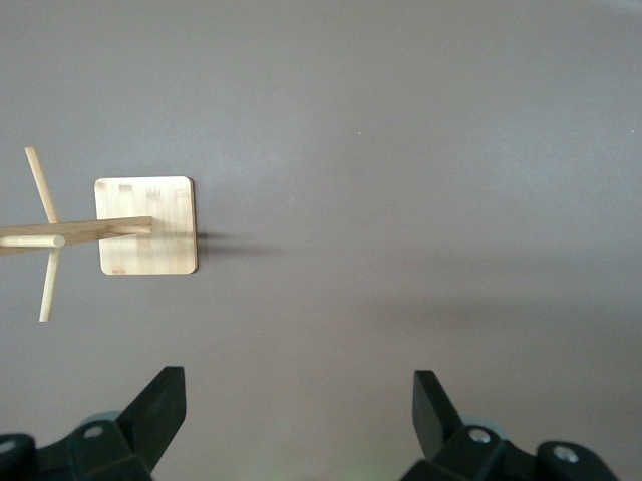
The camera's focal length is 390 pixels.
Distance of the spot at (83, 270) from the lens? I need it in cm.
About 65.9 cm.
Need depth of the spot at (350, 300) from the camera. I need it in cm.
About 65.4 cm.
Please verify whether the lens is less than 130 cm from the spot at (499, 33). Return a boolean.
True
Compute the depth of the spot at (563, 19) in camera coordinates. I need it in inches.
About 23.5 in.
